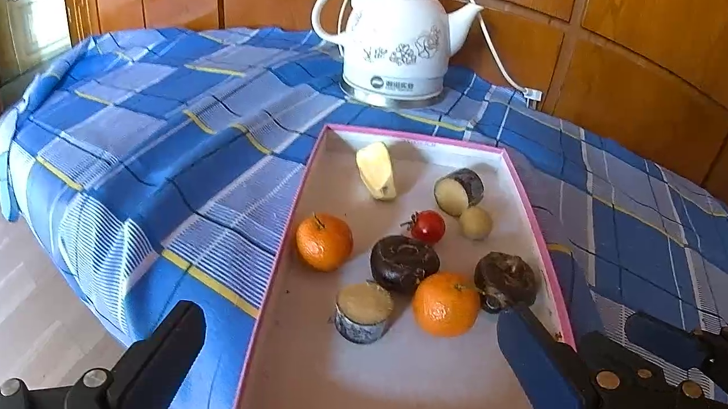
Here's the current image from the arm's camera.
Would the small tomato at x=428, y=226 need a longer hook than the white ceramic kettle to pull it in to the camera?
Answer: no
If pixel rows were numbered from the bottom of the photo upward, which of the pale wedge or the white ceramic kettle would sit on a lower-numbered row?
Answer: the pale wedge
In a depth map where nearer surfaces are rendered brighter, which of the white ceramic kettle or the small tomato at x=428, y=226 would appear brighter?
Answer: the small tomato
